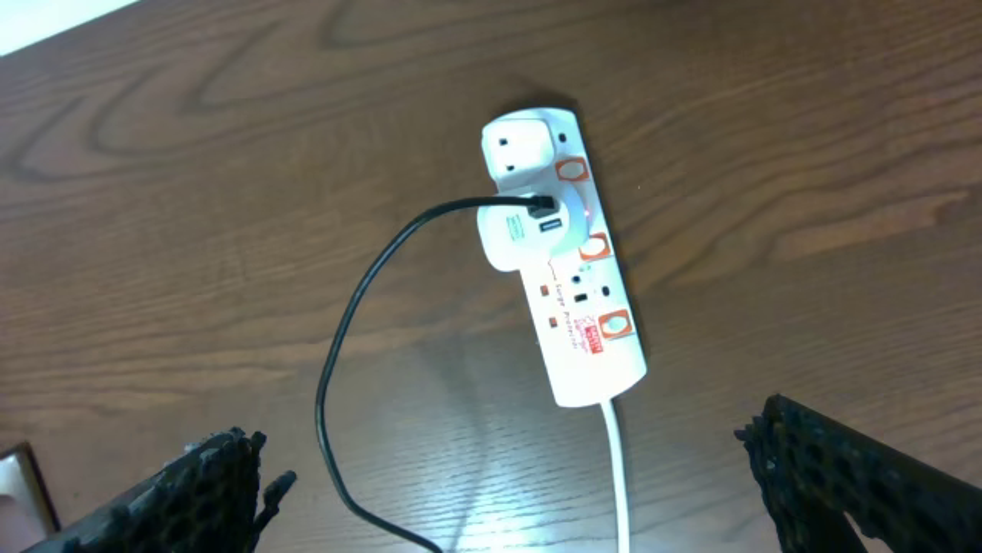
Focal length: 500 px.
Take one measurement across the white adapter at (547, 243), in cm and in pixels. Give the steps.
Physical size ≈ 20.4 cm
Edges: (510, 114), (594, 402)
Apparent size = √((594 - 510)² + (402 - 114)²) = 300 px
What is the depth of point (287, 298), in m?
0.406
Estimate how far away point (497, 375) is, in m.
0.373
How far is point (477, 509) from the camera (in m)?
0.375
